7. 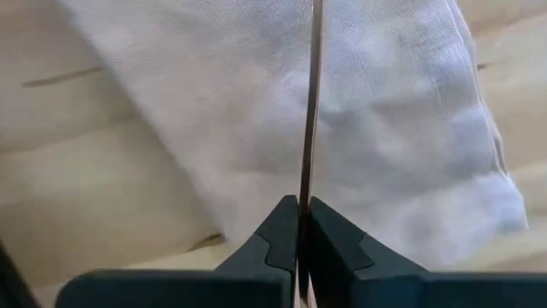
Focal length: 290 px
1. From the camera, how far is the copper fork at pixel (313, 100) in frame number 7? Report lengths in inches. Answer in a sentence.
The copper fork at pixel (313, 100) in frame number 7 sits 4.8 inches from the camera.
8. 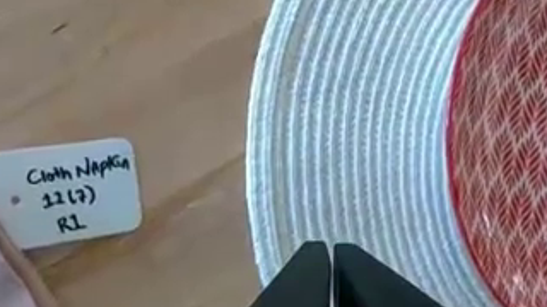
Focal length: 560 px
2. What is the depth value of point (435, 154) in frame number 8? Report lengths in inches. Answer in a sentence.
The photo places point (435, 154) in frame number 8 at a depth of 9.8 inches.
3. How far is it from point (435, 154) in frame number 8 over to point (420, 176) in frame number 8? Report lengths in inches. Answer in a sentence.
Point (435, 154) in frame number 8 and point (420, 176) in frame number 8 are 0.5 inches apart.
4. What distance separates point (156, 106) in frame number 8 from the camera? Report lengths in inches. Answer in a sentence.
Along the camera's viewing axis, point (156, 106) in frame number 8 is 8.4 inches out.
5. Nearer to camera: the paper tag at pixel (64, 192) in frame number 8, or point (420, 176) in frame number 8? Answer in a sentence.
In the comparison between the paper tag at pixel (64, 192) in frame number 8 and point (420, 176) in frame number 8, the closer to the camera is the paper tag at pixel (64, 192) in frame number 8.
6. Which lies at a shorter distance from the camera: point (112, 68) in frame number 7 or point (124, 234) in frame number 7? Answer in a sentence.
When point (112, 68) in frame number 7 and point (124, 234) in frame number 7 are compared by distance to the camera, the closer is point (112, 68) in frame number 7.
